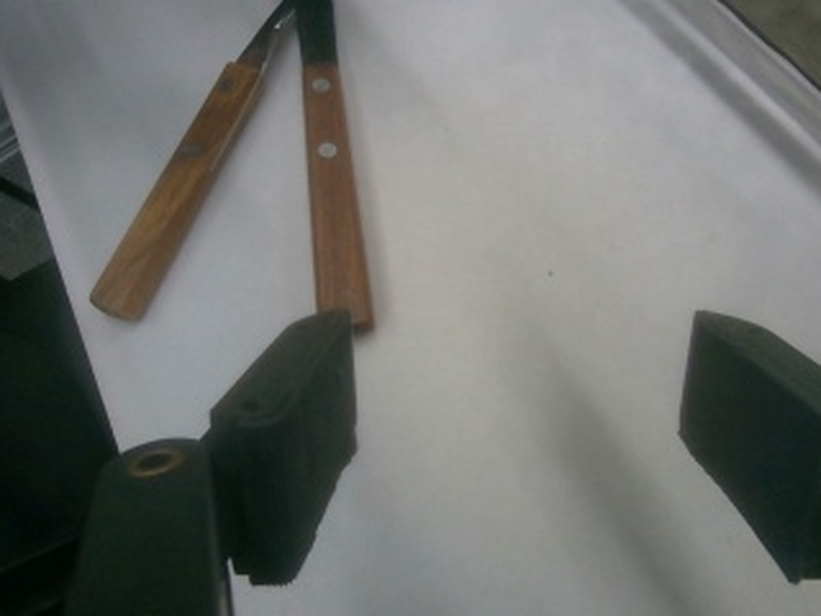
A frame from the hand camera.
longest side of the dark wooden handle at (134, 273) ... 0.10 m
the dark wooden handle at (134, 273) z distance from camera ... 0.18 m
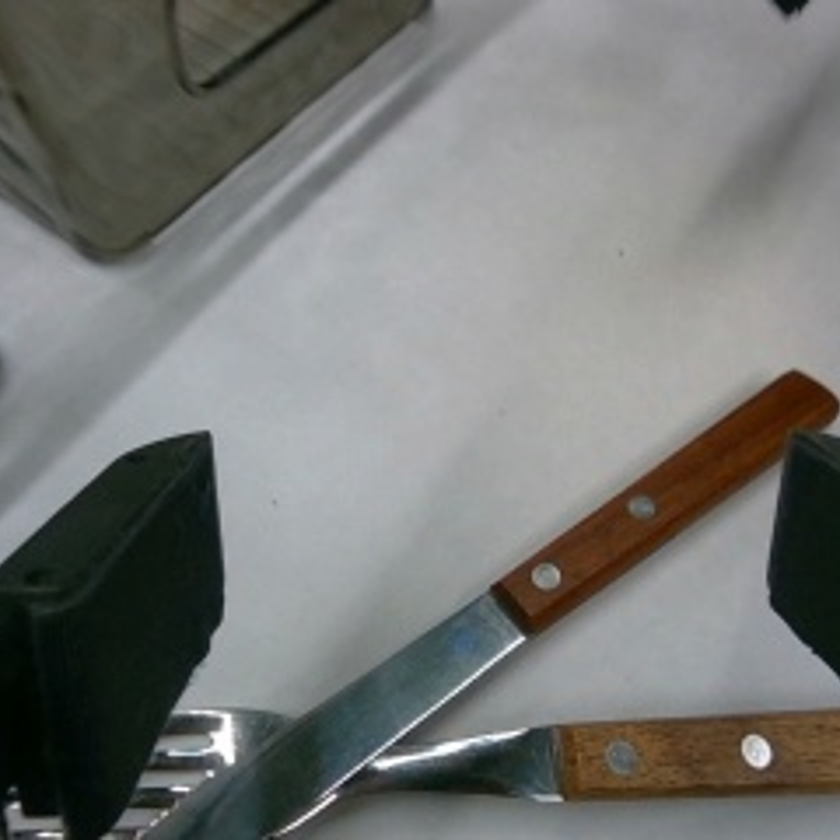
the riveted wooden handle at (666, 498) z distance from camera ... 0.16 m
